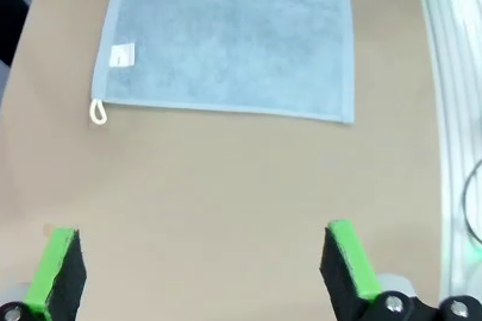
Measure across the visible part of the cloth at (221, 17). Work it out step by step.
Physical span ~ 35.3 cm
Opposite edges: (106, 17), (350, 17)
Apparent span = 350 - 106 = 244 px
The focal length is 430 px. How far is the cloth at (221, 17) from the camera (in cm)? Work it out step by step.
Depth = focal length * physical span / apparent span = 430 * 35.3 / 244 = 62.2 cm
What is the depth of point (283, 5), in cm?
60.3
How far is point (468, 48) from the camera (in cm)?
76.3
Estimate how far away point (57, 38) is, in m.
0.572
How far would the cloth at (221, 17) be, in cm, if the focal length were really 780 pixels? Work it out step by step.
Depth = focal length * physical span / apparent span = 780 * 35.3 / 244 = 112.8 cm
